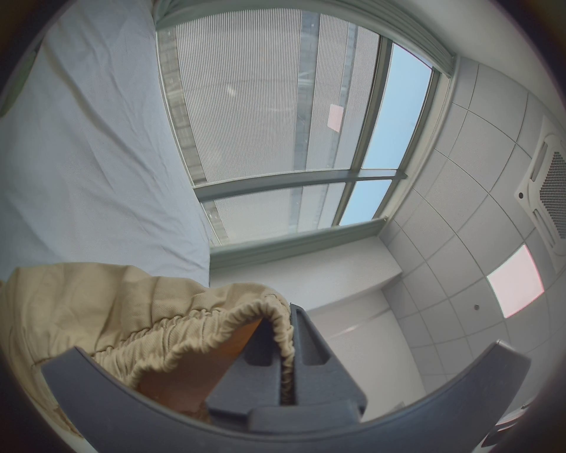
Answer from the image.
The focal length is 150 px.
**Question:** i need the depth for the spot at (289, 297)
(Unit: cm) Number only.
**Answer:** 177.2

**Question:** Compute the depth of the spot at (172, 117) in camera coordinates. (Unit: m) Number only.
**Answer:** 0.792

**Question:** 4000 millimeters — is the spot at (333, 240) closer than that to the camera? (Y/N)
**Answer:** Y

